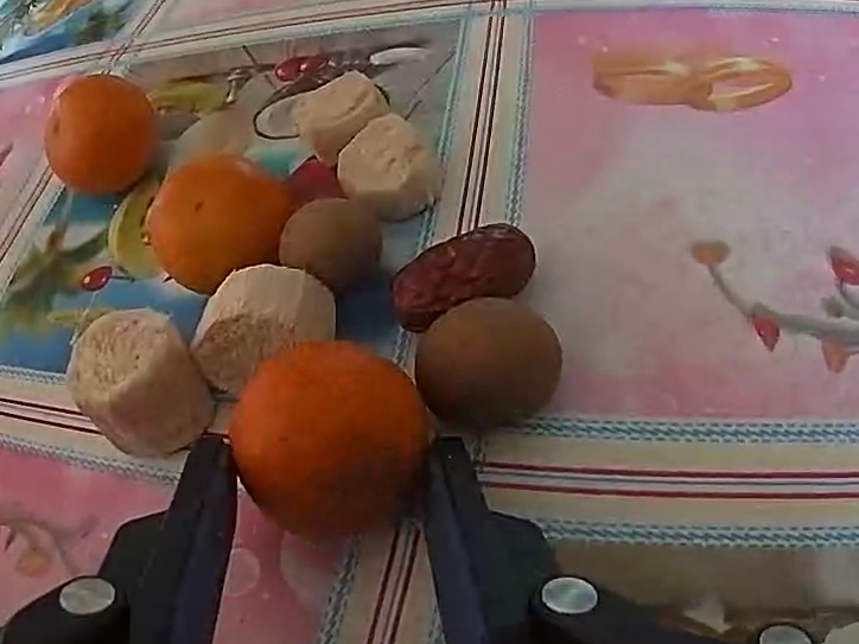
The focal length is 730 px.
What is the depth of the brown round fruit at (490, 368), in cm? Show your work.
True span ≈ 2.3 cm
Edges: (461, 303), (514, 422)
Span in pixels = √((514 − 461)² + (422 − 303)²) = 130 px
Depth = focal length × true span / span in pixels = 730 × 2.3 / 130 = 12.9 cm
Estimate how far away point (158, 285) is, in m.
0.185
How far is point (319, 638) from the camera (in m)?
0.117
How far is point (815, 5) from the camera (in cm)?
17.3
